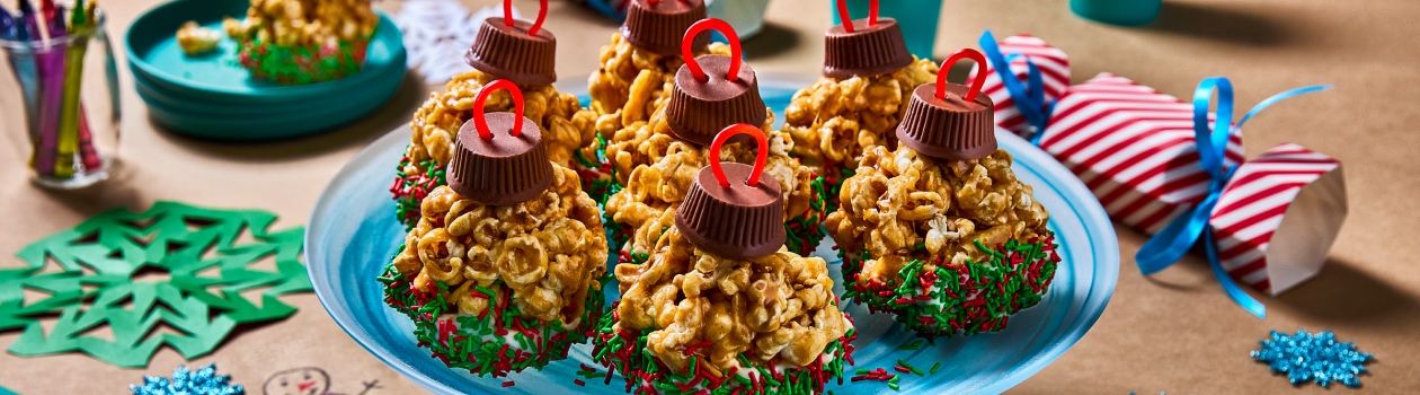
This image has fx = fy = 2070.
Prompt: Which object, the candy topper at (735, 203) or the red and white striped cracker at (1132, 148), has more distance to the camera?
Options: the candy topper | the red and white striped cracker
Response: the red and white striped cracker

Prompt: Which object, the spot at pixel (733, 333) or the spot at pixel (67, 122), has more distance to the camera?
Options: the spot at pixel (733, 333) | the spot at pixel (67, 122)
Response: the spot at pixel (67, 122)

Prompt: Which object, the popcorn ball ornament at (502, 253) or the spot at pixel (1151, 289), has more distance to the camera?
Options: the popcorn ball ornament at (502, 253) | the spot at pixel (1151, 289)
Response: the spot at pixel (1151, 289)

